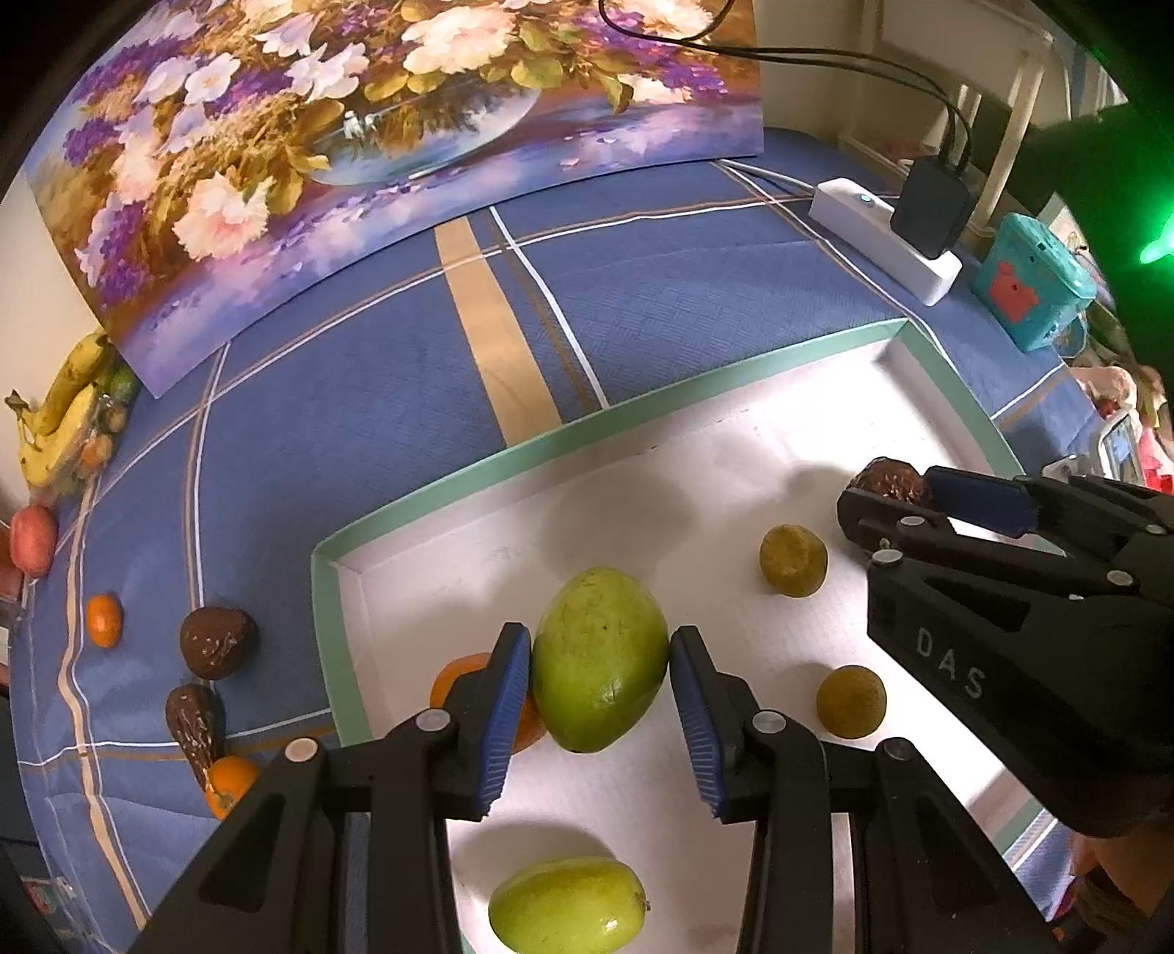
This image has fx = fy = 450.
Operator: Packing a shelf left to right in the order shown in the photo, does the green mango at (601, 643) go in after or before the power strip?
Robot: Before
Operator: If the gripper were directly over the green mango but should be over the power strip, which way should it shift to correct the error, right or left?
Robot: Right
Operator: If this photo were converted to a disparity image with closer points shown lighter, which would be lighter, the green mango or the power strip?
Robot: The green mango
